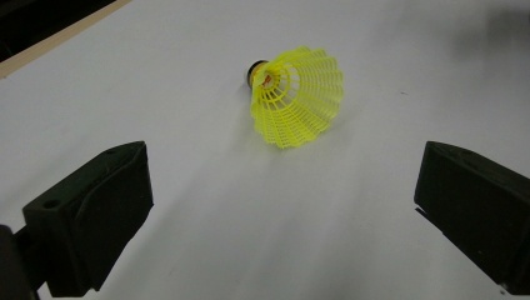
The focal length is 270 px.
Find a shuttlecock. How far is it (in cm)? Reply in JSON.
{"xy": [294, 94], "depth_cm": 20.6}
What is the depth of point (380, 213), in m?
0.15
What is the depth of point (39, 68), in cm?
28.2
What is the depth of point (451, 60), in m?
0.23
